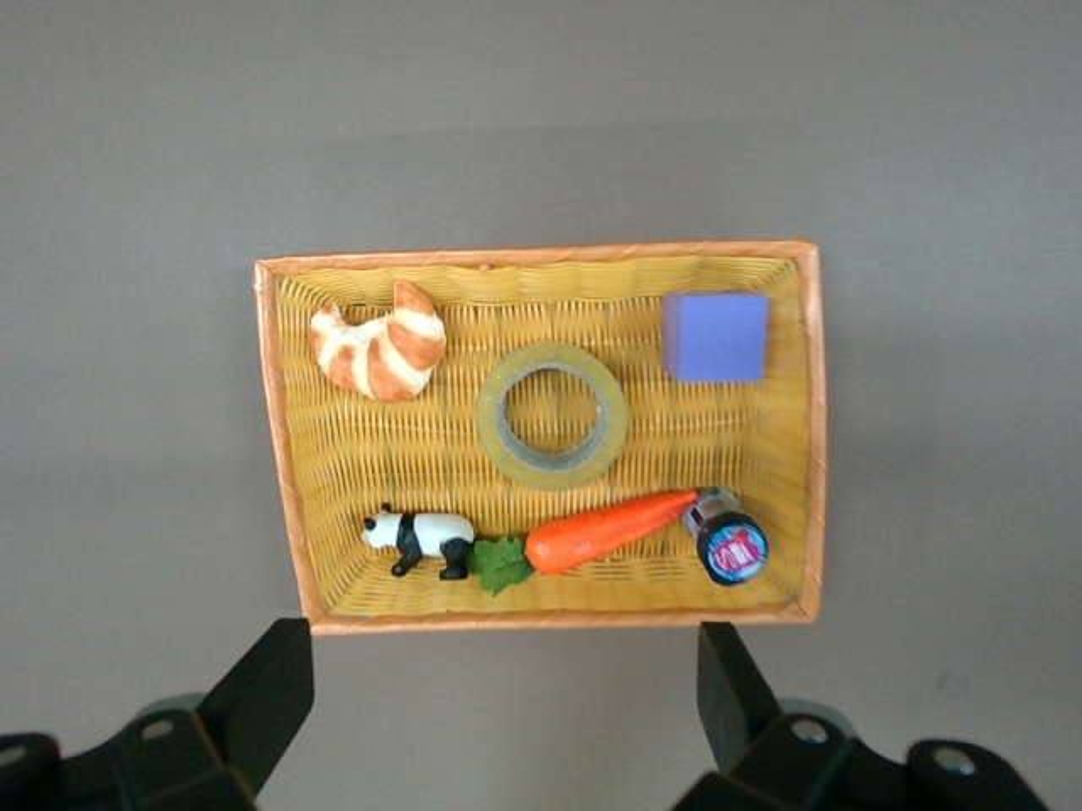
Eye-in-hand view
If you were moving the basket at (x=350, y=455) instead, would you move it left or right, as the camera sees it, to put it dead centre? Right.
If a report wrongly lists one of the basket at (x=350, y=455) or the tape as the smaller, which one does it list? The basket.
If both sat the same distance from one lamp, which of the basket at (x=350, y=455) or the tape would cast the smaller shadow? The tape.
